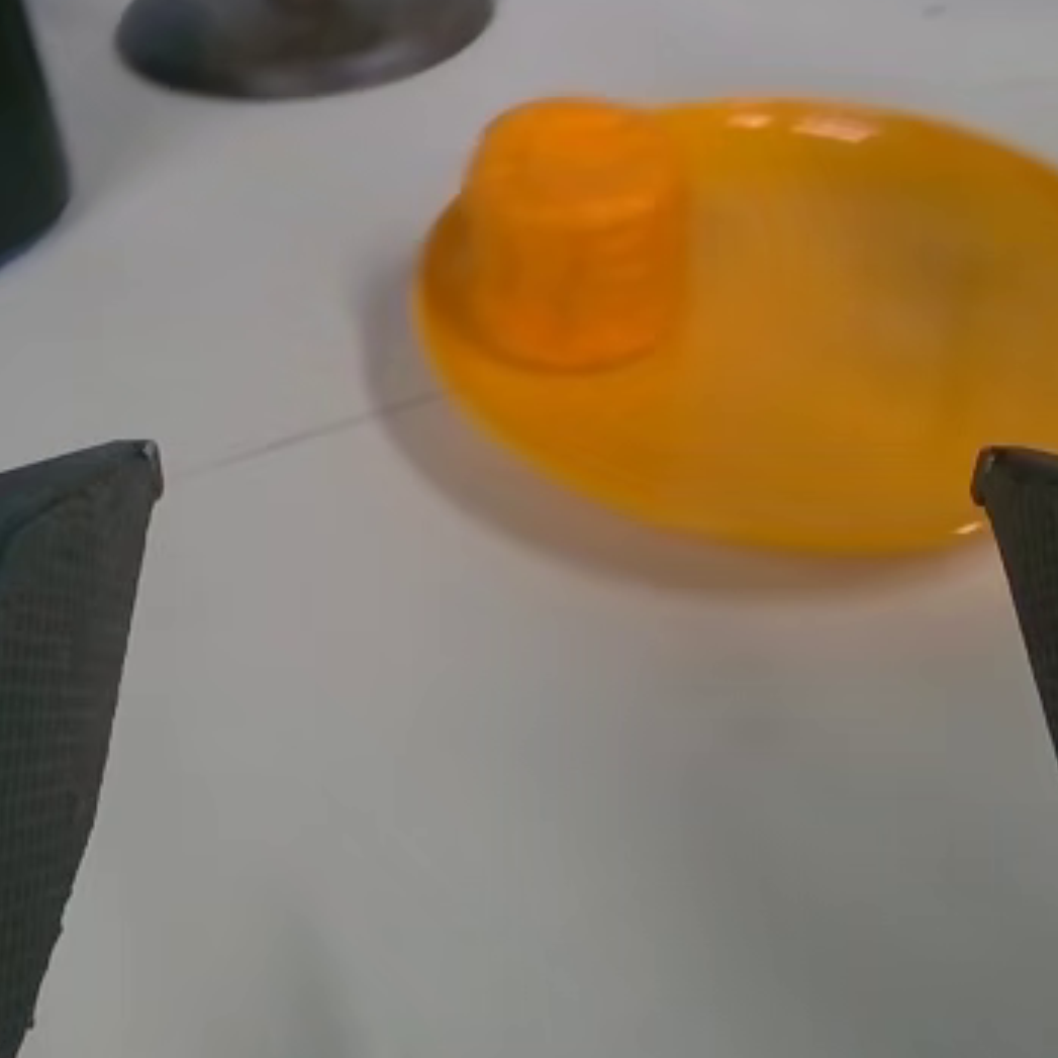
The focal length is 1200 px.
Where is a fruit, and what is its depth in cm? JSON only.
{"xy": [577, 225], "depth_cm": 28.4}
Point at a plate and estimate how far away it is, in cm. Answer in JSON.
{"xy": [920, 341], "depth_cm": 30.8}
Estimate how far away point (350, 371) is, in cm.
31.9
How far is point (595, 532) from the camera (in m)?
0.268
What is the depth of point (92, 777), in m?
0.085
